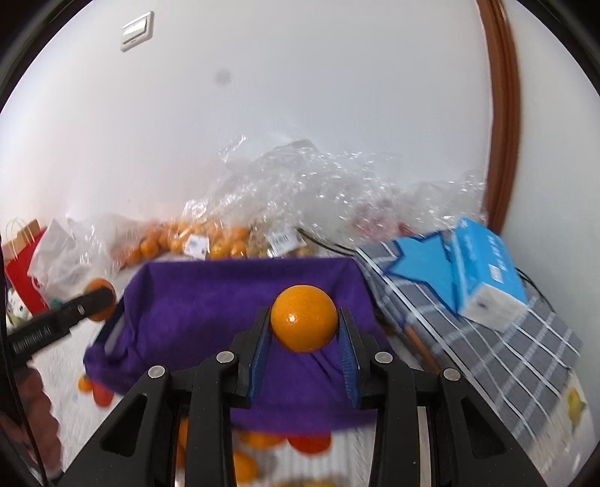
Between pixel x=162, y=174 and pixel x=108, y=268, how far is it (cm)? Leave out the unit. 22.5
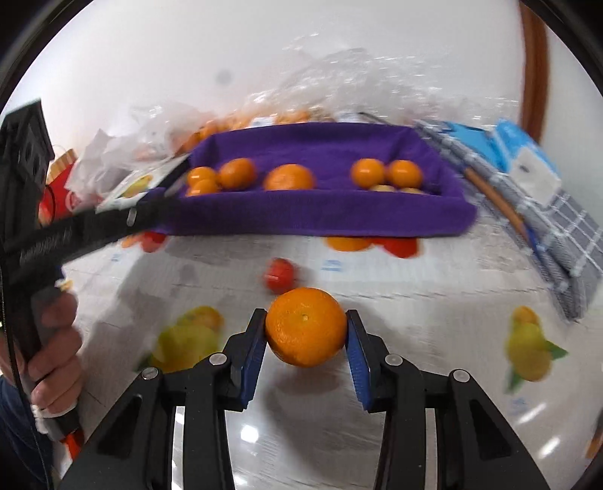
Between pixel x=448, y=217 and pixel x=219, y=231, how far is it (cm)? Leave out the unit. 20.3
